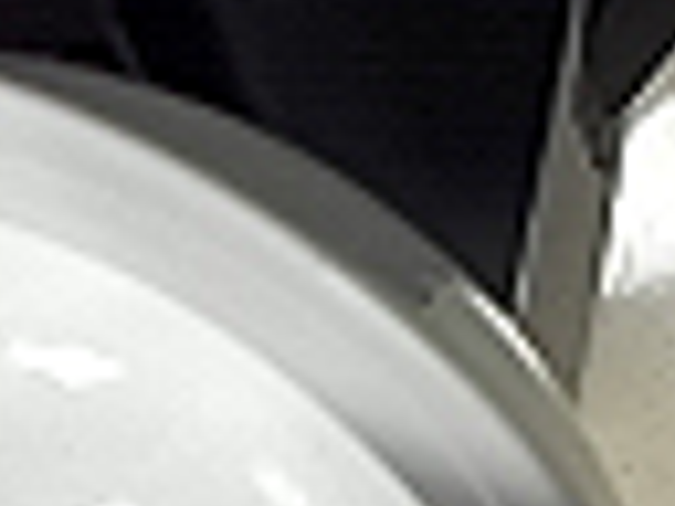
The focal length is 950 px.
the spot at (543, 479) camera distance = 10.5 centimetres
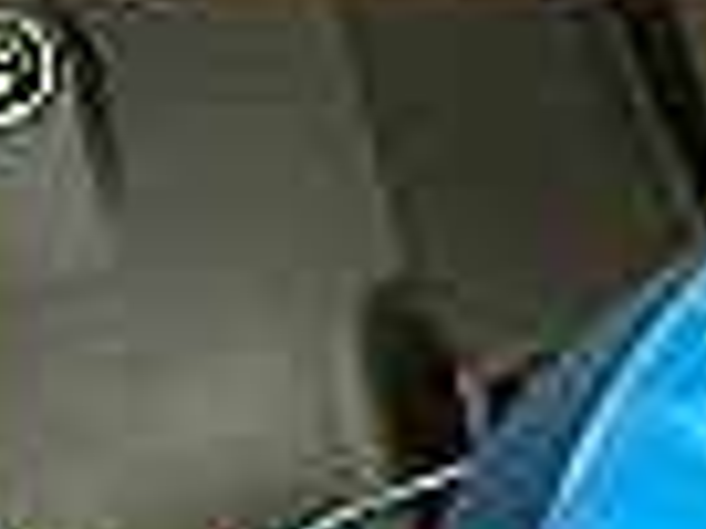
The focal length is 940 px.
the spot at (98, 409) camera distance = 39.8 centimetres
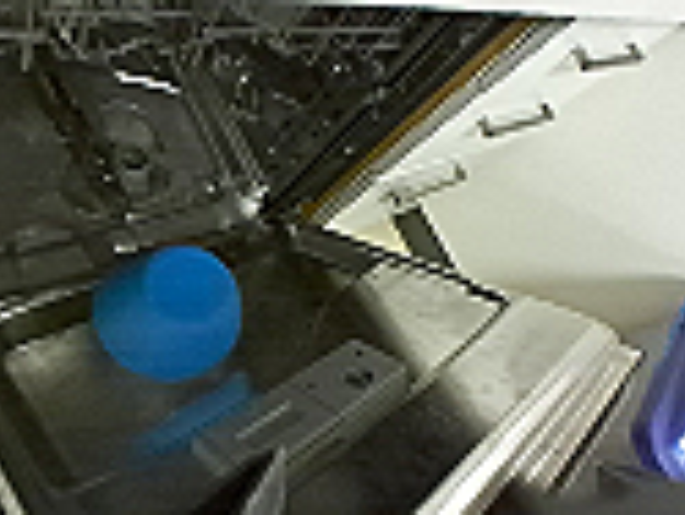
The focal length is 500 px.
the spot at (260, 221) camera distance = 88.6 centimetres
